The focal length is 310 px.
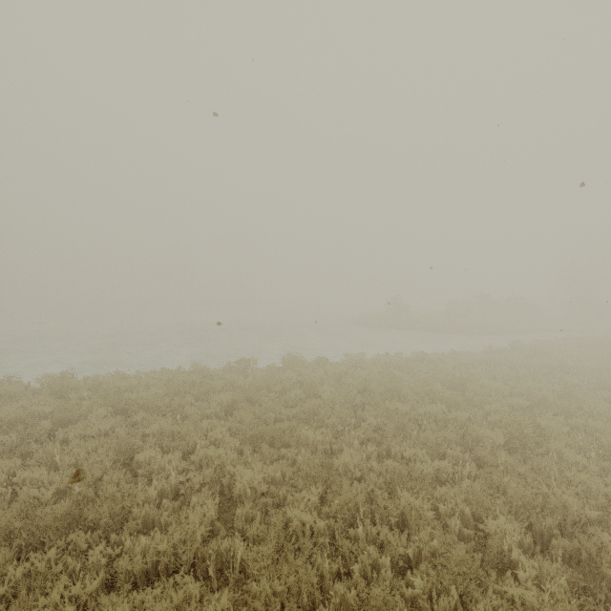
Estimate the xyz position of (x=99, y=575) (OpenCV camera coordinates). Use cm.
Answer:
(-238, 312, 353)

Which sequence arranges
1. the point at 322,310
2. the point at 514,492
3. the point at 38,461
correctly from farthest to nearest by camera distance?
the point at 322,310 > the point at 38,461 > the point at 514,492

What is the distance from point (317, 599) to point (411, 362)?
11006mm

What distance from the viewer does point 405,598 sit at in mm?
3482

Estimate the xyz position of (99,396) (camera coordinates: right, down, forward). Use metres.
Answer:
(-6.08, 2.69, 9.02)

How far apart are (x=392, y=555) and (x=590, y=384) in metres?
12.1

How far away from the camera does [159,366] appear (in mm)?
14383

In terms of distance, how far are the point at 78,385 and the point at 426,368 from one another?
12.8m

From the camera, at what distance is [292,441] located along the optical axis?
6.37m

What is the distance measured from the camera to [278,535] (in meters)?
4.24

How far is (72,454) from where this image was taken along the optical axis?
6.21 m

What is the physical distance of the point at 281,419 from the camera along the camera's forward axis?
26.6 ft

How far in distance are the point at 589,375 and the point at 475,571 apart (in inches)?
485

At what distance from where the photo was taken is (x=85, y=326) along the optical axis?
90.1ft

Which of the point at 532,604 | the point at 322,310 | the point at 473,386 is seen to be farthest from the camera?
the point at 322,310

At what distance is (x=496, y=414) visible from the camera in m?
7.43

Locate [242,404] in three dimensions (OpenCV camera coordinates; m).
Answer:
(-1.76, 2.74, 8.48)

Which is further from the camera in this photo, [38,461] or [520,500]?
[38,461]

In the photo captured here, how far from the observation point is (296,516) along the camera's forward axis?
170 inches

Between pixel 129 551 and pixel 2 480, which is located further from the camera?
pixel 2 480

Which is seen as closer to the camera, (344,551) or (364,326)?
(344,551)
